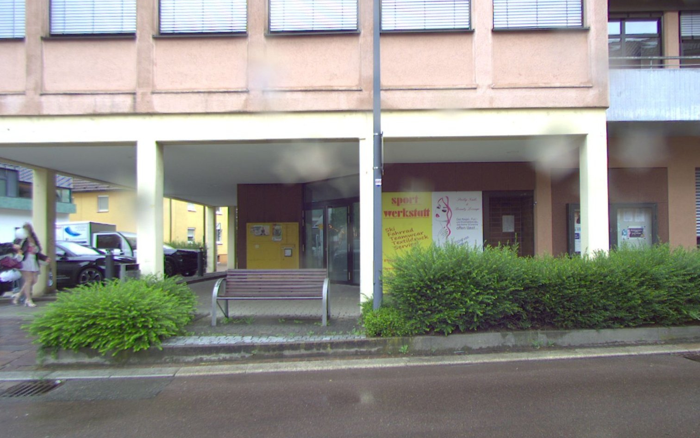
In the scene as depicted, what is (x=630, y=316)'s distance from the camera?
262 inches

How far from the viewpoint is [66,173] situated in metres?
12.1

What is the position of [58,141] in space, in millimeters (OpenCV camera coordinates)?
(-5199, -1325, 8481)

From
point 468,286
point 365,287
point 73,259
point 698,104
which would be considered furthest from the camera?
point 73,259

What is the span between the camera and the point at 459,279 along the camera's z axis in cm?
632

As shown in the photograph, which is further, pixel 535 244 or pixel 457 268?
pixel 535 244

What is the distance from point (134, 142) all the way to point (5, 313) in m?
4.15

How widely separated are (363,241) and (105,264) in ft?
22.5

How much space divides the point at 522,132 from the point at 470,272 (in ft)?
9.94

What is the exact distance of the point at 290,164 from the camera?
11.2 m

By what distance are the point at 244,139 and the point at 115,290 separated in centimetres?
336

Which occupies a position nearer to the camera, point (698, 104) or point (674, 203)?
point (698, 104)

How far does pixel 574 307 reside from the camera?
652 centimetres

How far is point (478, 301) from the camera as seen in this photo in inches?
247

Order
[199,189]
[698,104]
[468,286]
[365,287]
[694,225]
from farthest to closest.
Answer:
[199,189], [694,225], [698,104], [365,287], [468,286]

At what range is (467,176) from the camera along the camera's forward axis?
10628 millimetres

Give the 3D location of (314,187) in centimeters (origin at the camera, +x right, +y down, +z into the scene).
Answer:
(-119, -103, 1567)

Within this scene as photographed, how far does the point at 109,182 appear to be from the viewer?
1382cm

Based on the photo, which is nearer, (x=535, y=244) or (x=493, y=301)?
(x=493, y=301)

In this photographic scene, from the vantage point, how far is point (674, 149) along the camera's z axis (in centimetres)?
1035

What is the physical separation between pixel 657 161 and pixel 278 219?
33.1 feet

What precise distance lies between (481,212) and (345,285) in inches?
158

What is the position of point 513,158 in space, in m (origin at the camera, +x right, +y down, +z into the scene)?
(3.81, -1.35, 10.59)
